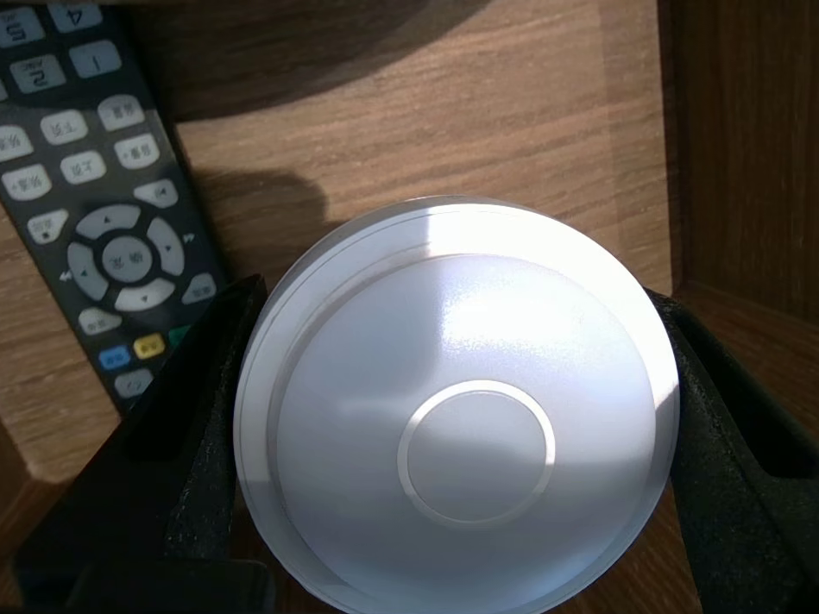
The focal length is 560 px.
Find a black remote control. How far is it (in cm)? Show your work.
Pixel: (85, 198)
Endpoints: (4, 208), (163, 118)
Size in the image = √((163 − 4)² + (208 − 118)²) = 183 px
Physical size ≈ 4.8 cm
Depth = focal length × physical size / size in the image = 560 × 4.8 / 183 = 14.7 cm
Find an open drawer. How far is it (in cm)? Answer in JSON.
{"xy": [457, 112], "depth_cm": 18.3}
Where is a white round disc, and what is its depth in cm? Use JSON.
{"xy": [457, 405], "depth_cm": 8.6}
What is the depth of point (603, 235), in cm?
20.4
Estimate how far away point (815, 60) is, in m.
0.143
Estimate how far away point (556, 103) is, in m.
0.188
